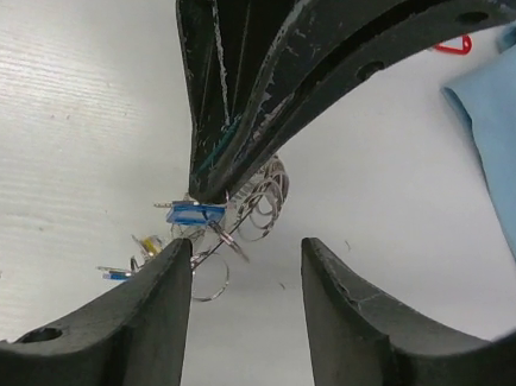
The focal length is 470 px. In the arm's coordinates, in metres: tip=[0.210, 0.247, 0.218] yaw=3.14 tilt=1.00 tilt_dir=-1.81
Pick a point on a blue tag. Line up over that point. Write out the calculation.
Blue tag: at (186, 213)
Where the gripper would land: (154, 235)
Error right in the picture ≈ -0.013 m, ignoring height (the point only appears right of the landing spot because of the viewpoint)
Error up in the picture ≈ 0.011 m
Picture right, in the arm's axes = (cos(yaw), sin(yaw)) = (cos(3.14), sin(3.14)) = (-1.000, 0.002)
Picture up, in the arm's axes = (-sin(yaw), cos(yaw)) = (-0.002, -1.000)
Move = error right * picture right + error up * picture up = -0.013 * (-1.000, 0.002) + 0.011 * (-0.002, -1.000) = (0.013, -0.011) m
New position = tip + move = (0.210, 0.247) + (0.013, -0.011) = (0.223, 0.236) m
Distance to move = sqrt(0.013^2 + (-0.011)^2) = 0.017 m
Already lined up (within 0.02 m)? 0.017 < 0.02, so yes
